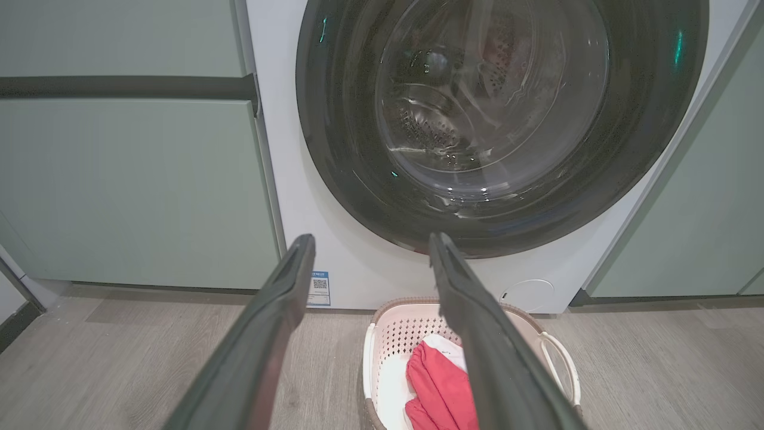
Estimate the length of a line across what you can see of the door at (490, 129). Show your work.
Actual span ≈ 47.8 cm
Opposite edges: (302, 129), (672, 129)
Span in the image = 672 − 302 = 370 px
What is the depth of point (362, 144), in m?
0.42
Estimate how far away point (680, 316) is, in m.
0.71
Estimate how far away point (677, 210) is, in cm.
50.4
